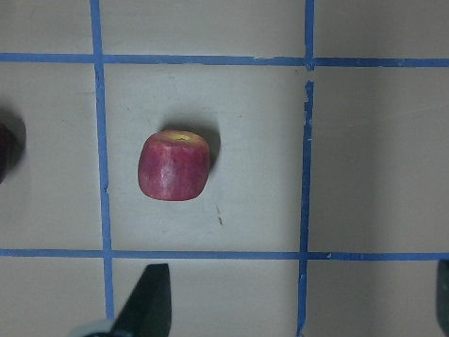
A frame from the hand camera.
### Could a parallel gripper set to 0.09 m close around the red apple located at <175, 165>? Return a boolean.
true

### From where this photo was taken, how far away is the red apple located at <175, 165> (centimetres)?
Maybe 45.1 cm.

